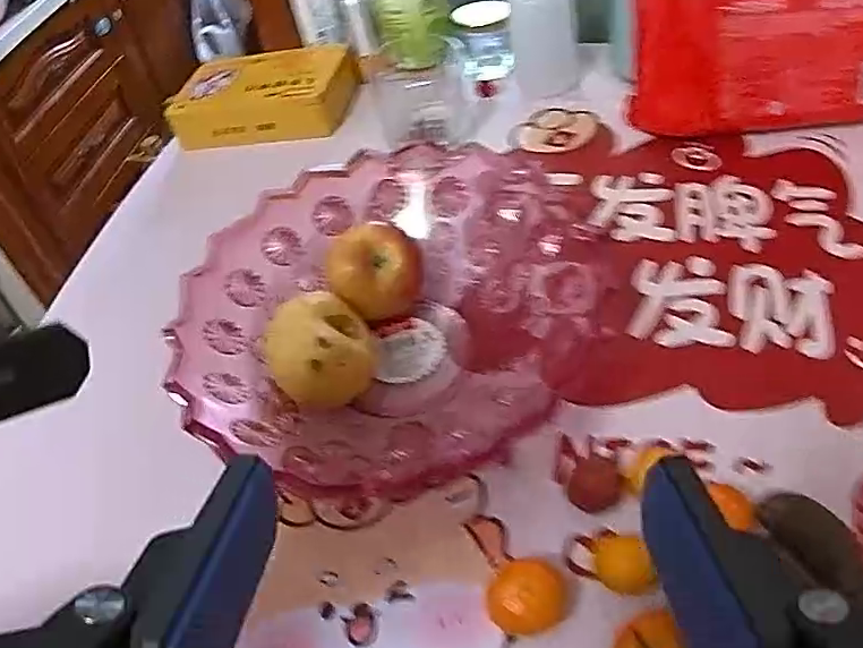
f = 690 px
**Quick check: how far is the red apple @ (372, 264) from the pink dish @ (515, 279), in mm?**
94 mm

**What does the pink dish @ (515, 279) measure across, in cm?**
26.4 cm

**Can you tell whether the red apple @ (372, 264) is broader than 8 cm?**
No

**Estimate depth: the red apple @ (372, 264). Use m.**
0.437 m

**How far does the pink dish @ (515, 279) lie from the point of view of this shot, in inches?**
17.9 in

